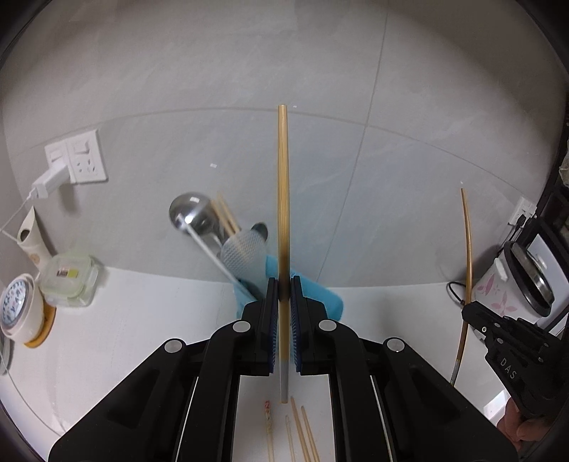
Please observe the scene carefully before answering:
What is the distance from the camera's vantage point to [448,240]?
384 millimetres

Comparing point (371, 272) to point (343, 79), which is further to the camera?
point (371, 272)

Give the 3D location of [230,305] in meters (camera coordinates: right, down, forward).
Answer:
(-0.102, 0.141, 0.408)

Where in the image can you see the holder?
(323, 296)

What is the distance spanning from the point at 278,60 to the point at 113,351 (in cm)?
53.1

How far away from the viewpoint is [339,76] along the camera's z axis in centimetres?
20.1

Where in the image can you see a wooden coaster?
(49, 324)

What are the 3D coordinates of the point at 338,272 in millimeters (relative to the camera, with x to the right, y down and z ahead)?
(113, 78, 429)

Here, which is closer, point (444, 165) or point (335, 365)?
point (335, 365)

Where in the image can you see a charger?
(52, 178)

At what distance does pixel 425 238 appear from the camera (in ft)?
1.236

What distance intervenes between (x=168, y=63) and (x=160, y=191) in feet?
0.620

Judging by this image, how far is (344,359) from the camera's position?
0.203ft

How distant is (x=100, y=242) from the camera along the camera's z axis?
359mm

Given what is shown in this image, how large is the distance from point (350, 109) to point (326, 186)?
0.113 meters

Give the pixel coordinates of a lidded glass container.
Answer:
(69, 280)

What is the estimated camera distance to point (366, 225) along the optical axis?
35.1cm

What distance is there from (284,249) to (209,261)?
300 millimetres

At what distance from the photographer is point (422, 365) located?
53mm

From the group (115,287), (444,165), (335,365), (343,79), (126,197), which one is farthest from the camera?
(115,287)

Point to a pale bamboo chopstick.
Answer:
(283, 185)

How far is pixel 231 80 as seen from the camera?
0.202 meters
